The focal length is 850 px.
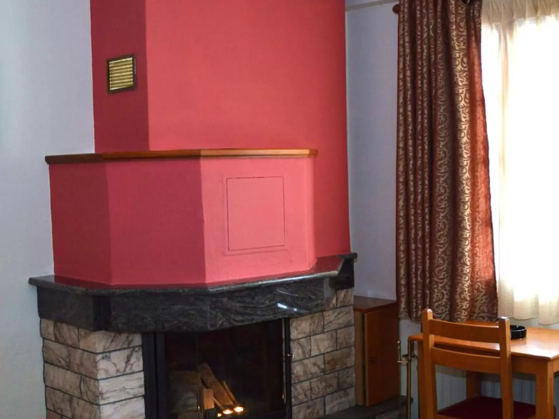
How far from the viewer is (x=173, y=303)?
3377 mm

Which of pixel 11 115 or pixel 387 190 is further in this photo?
pixel 387 190

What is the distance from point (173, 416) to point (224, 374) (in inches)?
11.2

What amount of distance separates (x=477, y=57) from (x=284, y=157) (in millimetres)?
1035

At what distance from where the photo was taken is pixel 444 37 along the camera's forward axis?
3.93m

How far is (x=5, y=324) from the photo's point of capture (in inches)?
144

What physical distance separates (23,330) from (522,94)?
2448 mm

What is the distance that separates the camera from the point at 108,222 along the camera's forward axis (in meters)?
3.46

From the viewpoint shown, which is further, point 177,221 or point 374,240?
point 374,240

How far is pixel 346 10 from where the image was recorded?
456 centimetres

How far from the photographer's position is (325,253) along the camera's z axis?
172 inches

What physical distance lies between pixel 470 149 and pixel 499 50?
0.47 m

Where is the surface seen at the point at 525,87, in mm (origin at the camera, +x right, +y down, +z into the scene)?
(1107, -547, 3797)

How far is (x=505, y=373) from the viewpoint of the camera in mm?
3353

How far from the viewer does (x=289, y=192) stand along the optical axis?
12.0ft

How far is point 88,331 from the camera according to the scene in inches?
136

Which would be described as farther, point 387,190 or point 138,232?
point 387,190

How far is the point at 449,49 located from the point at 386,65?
1.83 ft

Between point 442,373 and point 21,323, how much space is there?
80.5 inches

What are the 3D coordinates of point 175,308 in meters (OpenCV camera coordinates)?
(-0.41, 0.39, 3.38)

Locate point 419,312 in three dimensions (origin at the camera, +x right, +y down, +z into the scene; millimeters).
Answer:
(685, 505, 4137)
